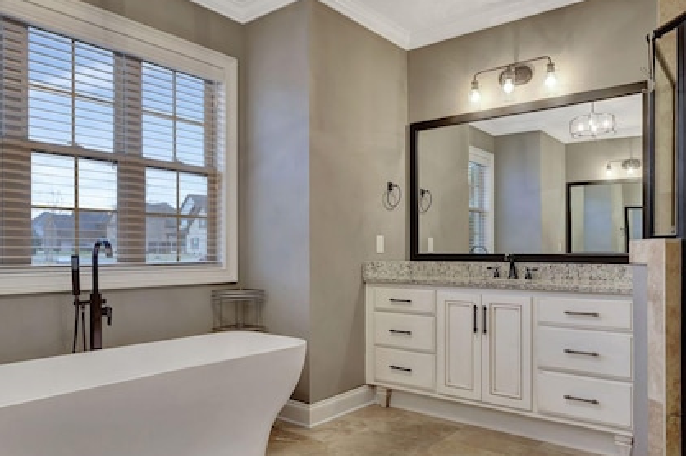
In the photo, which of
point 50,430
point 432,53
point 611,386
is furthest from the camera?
point 432,53

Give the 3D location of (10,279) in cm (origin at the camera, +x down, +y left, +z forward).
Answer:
(25, 156, 272)

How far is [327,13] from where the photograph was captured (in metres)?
3.57

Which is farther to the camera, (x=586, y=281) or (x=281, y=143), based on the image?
(x=281, y=143)

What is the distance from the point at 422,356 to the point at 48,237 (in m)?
2.20

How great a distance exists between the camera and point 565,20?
3.49 metres

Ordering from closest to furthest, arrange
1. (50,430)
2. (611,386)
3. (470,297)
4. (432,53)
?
1. (50,430)
2. (611,386)
3. (470,297)
4. (432,53)

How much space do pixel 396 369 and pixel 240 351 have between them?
1.05 meters

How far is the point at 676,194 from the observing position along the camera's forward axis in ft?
7.68

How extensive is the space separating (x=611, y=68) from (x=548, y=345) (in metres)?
1.67

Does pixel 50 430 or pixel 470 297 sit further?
pixel 470 297

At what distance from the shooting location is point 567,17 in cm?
349

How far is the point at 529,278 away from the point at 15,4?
115 inches

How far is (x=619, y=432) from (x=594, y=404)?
17 cm

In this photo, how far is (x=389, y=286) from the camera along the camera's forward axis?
145 inches

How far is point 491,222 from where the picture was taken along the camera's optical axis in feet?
12.1

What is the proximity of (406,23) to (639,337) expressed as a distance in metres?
2.62

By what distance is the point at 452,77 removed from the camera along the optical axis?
4.01 metres

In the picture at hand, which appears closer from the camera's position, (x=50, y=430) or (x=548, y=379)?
(x=50, y=430)

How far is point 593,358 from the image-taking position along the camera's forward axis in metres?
2.81

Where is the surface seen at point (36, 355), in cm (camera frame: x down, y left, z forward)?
(63, 149, 280)

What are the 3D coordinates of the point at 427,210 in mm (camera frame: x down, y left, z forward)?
(-120, -615, 4074)

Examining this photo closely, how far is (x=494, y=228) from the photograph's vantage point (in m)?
3.68
